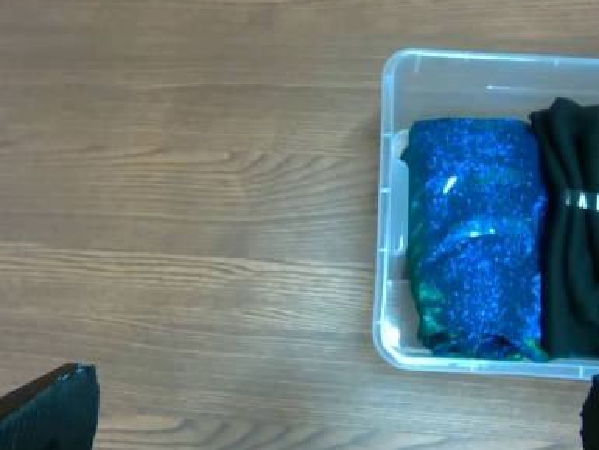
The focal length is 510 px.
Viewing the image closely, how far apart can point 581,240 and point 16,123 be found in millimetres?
617

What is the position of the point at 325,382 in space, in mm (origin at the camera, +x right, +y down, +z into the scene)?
(27, 155, 503)

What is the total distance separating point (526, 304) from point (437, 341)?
0.076m

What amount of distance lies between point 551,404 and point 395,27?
460 mm

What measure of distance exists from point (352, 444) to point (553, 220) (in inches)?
10.99

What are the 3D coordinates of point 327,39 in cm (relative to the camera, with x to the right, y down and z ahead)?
(3.5, -22.8, 61.6)

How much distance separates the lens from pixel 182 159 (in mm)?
585

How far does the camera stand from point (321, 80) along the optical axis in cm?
60.0

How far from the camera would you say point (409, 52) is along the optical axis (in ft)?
1.459

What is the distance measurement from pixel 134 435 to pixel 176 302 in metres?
0.132

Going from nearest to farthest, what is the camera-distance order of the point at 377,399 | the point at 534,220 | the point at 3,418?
the point at 3,418
the point at 534,220
the point at 377,399

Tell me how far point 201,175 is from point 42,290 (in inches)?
8.10

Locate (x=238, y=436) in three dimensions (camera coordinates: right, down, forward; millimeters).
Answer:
(-58, 204, 497)

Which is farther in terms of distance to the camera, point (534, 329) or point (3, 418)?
point (534, 329)

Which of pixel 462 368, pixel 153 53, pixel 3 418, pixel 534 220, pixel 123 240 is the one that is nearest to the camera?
pixel 3 418

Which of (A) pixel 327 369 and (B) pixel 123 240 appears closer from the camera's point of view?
(A) pixel 327 369

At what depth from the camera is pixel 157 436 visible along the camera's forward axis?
50.4 centimetres

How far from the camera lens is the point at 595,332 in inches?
14.35

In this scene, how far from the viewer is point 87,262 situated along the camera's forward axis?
561 millimetres

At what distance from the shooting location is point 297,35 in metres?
0.621

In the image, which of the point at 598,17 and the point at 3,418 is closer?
the point at 3,418

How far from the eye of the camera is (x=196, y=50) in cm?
62.7

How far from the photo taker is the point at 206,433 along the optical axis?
500 millimetres
